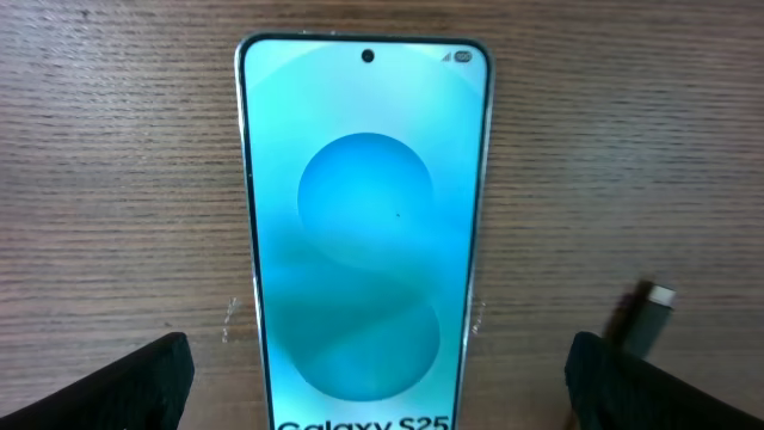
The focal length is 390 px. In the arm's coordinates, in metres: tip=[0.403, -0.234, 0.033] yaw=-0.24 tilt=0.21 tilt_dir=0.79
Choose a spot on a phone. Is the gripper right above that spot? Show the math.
Phone: pixel (364, 106)
Going straight down, the gripper lands at: (368, 291)
Offset right in the picture ≈ -0.002 m
Offset up in the picture ≈ 0.058 m
Picture right, in the arm's axes = (cos(yaw), sin(yaw)) = (cos(-0.24), sin(-0.24)) = (0.971, -0.238)
Picture up, in the arm's axes = (-sin(yaw), cos(yaw)) = (0.238, 0.971)
Move = offset right × picture right + offset up × picture up = -0.002 × (0.971, -0.238) + 0.058 × (0.238, 0.971) = (0.012, 0.057) m
New position = tip + move = (0.403, -0.234) + (0.012, 0.057) = (0.415, -0.177) m
Distance to move = √(0.012² + 0.057²) = 0.058 m
Lined up (within 0.02 m)? 0.058 ≥ 0.02, so no
